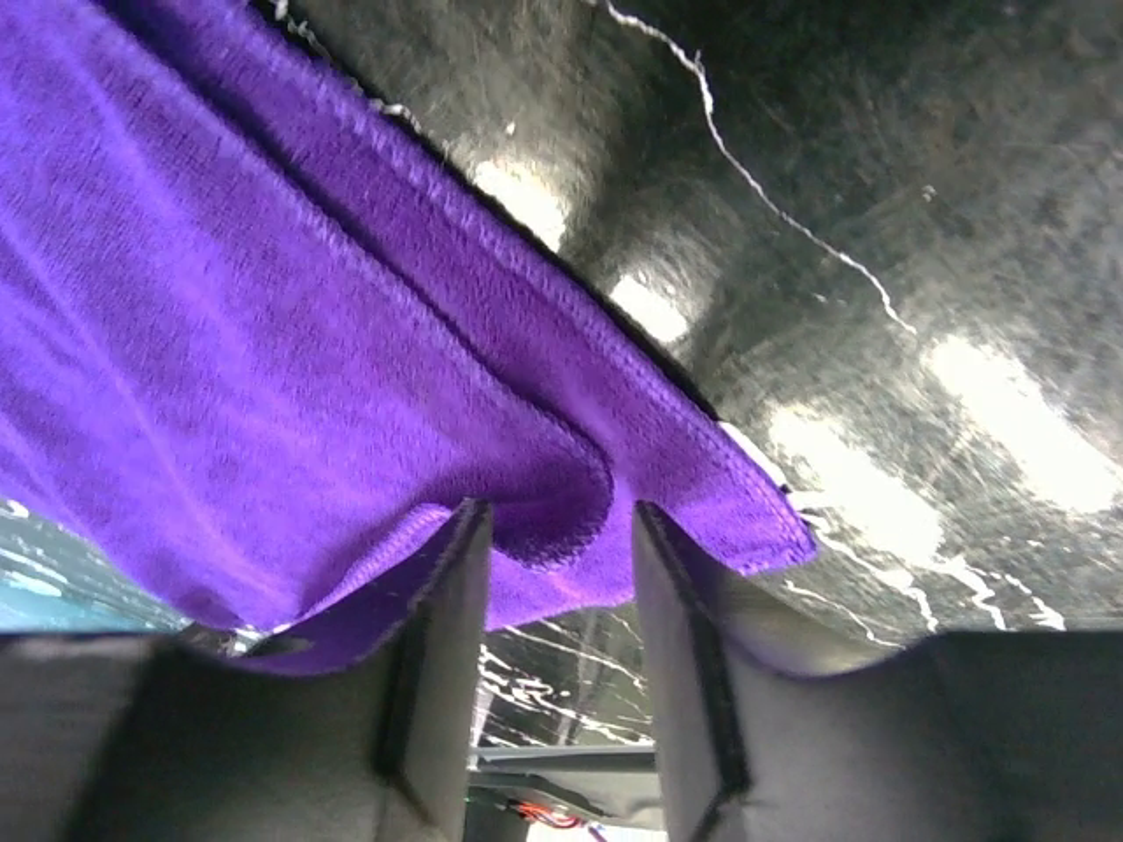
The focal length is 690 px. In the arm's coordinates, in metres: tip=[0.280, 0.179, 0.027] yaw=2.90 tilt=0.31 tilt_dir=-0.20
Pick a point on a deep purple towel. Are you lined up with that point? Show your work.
Deep purple towel: at (278, 342)
Going straight down, the gripper lands at: (576, 474)
Error right in the image: about -0.065 m
Error up in the image: about 0.028 m
Image right, in the arm's axes = (cos(yaw), sin(yaw)) = (cos(2.90), sin(2.90)) = (-0.971, 0.239)
Image up, in the arm's axes = (-sin(yaw), cos(yaw)) = (-0.239, -0.971)
Move = error right * image right + error up * image up = -0.065 * (-0.971, 0.239) + 0.028 * (-0.239, -0.971) = (0.056, -0.043) m
New position = tip + move = (0.280, 0.179) + (0.056, -0.043) = (0.336, 0.136) m
Distance to move = sqrt(0.056^2 + (-0.043)^2) = 0.071 m
Lined up (within 0.02 m)? 0.071 >= 0.02, so no
